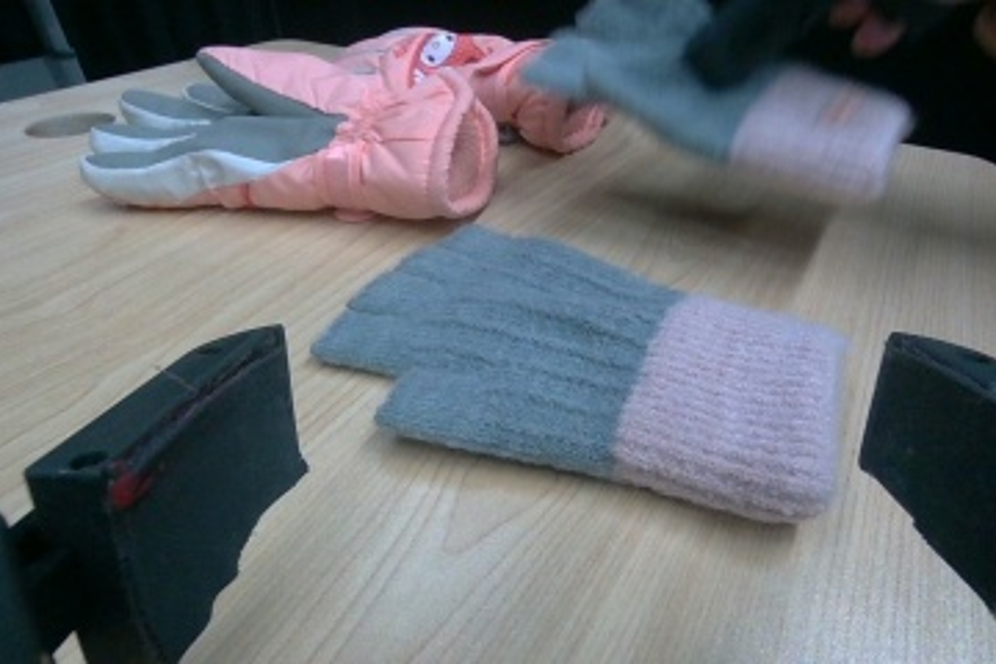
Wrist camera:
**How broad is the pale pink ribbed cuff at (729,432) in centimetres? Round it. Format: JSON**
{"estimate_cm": 5}

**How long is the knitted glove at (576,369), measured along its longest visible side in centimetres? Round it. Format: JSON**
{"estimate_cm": 15}

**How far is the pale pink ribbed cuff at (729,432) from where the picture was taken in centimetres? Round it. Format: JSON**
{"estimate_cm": 15}

